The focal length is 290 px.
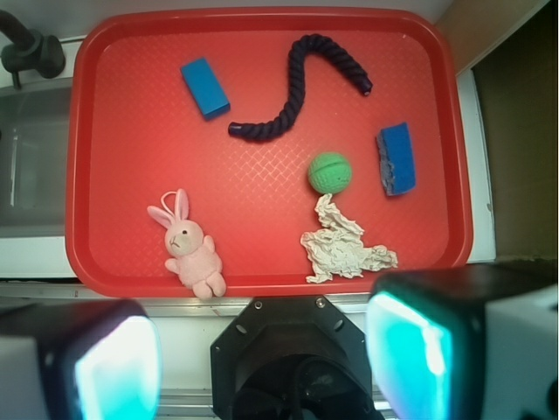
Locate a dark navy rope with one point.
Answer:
[297, 87]

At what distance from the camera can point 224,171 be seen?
0.287 metres

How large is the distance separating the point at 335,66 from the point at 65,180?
0.309 metres

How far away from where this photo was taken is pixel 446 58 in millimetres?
292

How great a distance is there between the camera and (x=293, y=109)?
280 millimetres

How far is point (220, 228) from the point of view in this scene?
0.282 meters

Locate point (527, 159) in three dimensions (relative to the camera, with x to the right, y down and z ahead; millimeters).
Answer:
(254, -53, 257)

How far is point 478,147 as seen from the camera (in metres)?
0.300

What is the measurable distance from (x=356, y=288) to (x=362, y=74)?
0.694 ft

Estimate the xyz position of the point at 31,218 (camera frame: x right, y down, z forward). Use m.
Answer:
(-0.249, 0.004, 0.290)

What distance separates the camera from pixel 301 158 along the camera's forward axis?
0.949 ft

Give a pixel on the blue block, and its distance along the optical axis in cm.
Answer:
(205,87), 28.5 cm

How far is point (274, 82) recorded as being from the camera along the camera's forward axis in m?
0.295

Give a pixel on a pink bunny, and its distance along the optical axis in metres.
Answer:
(188, 245), 0.250 metres

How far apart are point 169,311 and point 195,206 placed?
10.7 centimetres

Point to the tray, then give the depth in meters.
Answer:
[131,175], 0.286 meters

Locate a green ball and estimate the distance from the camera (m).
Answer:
(330,172), 0.260 m

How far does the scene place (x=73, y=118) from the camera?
276 mm
